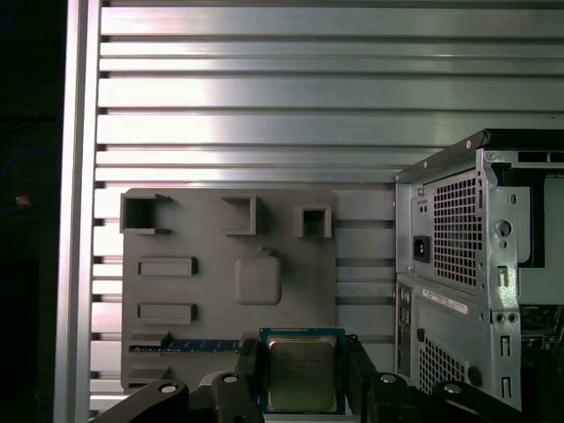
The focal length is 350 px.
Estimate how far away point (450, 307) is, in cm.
23.5
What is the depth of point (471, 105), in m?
0.371
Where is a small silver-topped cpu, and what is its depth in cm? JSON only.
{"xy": [304, 361], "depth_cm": 14.4}
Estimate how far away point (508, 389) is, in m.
0.188
